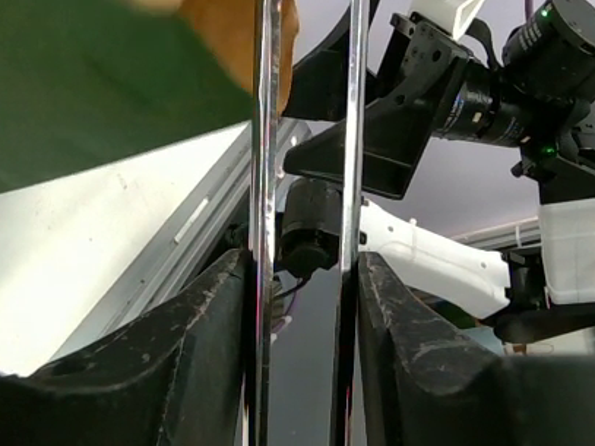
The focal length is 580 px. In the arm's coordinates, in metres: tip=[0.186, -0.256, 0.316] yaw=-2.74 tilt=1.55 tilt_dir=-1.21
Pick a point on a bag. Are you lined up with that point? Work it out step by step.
Bag: pixel (0, 18)
Going straight down, the gripper lands: left of the picture
Error right in the picture ≈ -0.054 m (measured in the arm's xy plane; from this camera angle, the point appears right of the landing spot)
Error up in the picture ≈ 0.118 m
Picture right, in the arm's axes = (cos(yaw), sin(yaw)) = (cos(-2.74), sin(-2.74)) = (-0.920, -0.391)
Picture up, in the arm's axes = (-sin(yaw), cos(yaw)) = (0.391, -0.920)
Move = error right * picture right + error up * picture up = -0.054 * (-0.920, -0.391) + 0.118 * (0.391, -0.920) = (0.096, -0.087) m
New position = tip + move = (0.186, -0.256) + (0.096, -0.087) = (0.282, -0.343) m
Distance to move = sqrt(0.096^2 + (-0.087)^2) = 0.130 m
Lined up (within 0.02 m)? 0.130 >= 0.02, so no
